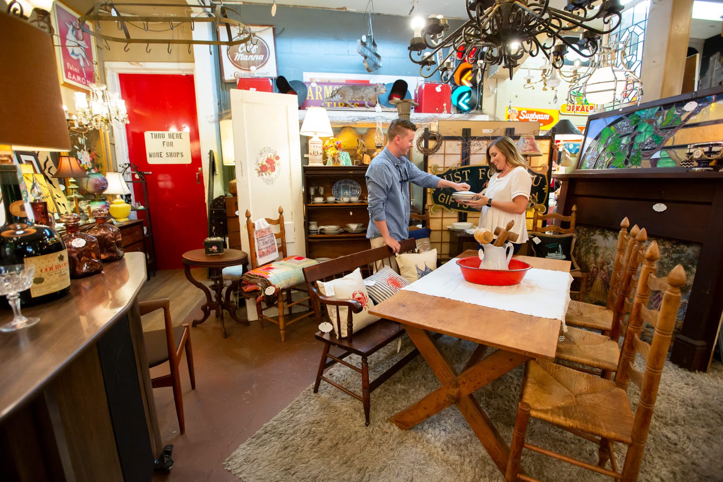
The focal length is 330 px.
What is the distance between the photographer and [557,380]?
1555mm

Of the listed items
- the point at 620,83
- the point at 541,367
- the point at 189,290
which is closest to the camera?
the point at 541,367

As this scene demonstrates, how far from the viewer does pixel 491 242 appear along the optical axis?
1989 millimetres

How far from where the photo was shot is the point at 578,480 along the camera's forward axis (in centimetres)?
157

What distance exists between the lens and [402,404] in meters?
2.10

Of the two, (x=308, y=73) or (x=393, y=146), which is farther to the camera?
(x=308, y=73)

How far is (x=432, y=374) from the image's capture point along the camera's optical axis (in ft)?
7.83

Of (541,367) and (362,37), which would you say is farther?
(362,37)

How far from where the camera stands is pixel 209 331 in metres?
3.17

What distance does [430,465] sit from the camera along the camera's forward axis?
1.66 meters

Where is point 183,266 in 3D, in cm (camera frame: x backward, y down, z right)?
(-525, 40, -280)

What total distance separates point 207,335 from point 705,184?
163 inches

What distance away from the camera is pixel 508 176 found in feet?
8.64

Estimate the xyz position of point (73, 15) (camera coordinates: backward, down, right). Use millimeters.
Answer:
(-3932, -2655, -3387)

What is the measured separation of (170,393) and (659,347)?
8.76ft

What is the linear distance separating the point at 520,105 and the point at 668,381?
14.7 feet

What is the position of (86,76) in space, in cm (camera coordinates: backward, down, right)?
(-411, -202, -337)

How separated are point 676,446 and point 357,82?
4.80 metres

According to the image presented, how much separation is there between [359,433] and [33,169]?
12.0 ft

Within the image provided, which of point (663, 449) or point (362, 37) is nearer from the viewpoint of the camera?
point (663, 449)

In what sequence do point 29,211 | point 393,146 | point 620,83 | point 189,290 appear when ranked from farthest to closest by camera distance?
point 189,290
point 620,83
point 393,146
point 29,211

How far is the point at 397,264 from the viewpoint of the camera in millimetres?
2770

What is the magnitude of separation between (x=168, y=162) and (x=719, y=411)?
19.9 ft
